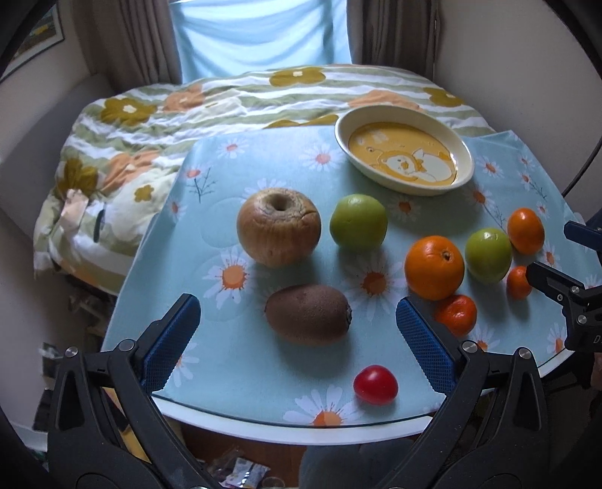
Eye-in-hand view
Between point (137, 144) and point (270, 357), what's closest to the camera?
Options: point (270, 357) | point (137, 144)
point (270, 357)

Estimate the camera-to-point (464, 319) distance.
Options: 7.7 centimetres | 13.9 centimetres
13.9 centimetres

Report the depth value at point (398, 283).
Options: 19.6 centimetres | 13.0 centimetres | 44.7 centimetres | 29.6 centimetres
19.6 centimetres

